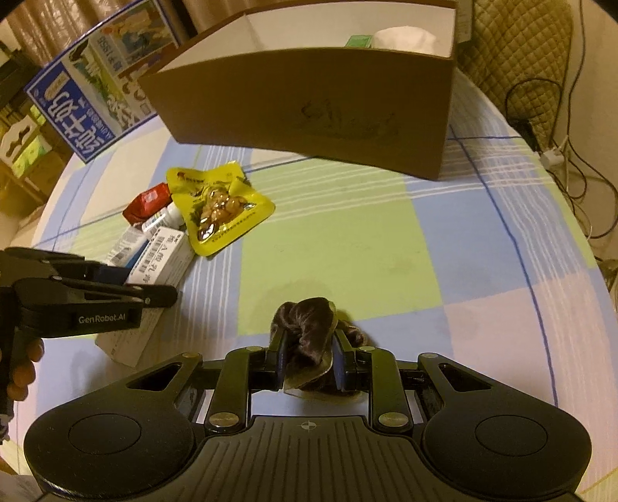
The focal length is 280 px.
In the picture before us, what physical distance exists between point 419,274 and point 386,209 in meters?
0.06

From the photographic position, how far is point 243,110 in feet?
0.82

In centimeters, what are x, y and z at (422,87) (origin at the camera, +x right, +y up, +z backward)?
(7.8, 12.2, -15.8)

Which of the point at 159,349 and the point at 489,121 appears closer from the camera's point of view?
the point at 159,349

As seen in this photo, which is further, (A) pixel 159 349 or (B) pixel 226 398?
(A) pixel 159 349

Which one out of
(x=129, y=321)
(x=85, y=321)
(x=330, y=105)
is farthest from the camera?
(x=330, y=105)

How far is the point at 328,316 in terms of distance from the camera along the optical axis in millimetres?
135

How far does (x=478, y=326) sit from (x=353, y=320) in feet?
0.29

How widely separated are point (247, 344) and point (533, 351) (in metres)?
0.21

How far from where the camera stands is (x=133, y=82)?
0.35 m

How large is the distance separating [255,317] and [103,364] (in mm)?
167

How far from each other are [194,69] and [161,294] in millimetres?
211

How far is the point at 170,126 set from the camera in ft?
1.04

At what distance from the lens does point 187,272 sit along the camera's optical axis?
0.24 meters

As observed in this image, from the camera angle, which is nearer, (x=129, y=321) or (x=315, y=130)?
(x=129, y=321)

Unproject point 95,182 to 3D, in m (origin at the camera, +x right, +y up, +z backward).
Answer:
(-0.364, 0.145, -0.378)

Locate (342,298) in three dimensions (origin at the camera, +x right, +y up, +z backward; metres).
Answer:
(0.024, -0.022, -0.202)

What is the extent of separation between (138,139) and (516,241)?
548 millimetres

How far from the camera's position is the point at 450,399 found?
61 mm

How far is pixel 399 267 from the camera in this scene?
0.668 ft

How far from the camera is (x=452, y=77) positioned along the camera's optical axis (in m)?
0.14

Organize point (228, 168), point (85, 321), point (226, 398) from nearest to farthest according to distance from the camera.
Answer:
point (226, 398), point (85, 321), point (228, 168)

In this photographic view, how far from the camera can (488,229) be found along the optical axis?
20.0 centimetres
